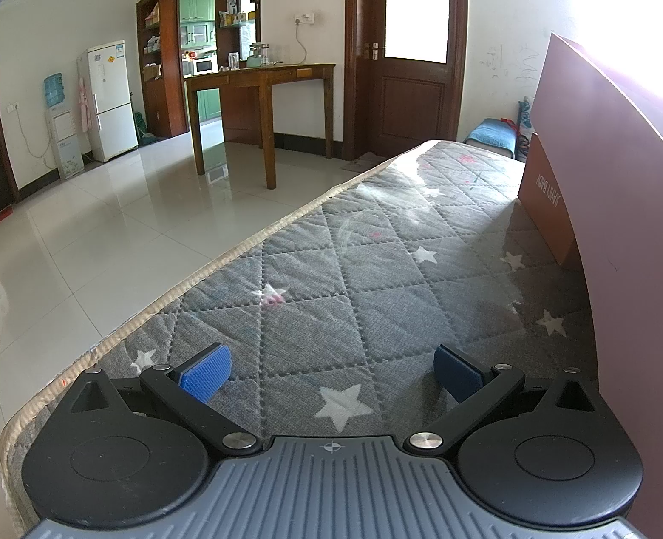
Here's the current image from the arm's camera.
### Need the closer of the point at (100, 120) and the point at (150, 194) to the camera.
point at (150, 194)

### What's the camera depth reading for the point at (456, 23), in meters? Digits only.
1.48

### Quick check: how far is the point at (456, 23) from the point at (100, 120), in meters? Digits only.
3.83

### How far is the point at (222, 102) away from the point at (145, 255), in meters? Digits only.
2.17

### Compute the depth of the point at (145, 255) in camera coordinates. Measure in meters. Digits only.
1.53

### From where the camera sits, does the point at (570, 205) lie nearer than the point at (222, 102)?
yes

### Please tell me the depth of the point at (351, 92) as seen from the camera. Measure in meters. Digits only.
2.16

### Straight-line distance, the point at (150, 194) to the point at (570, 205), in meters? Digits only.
2.60

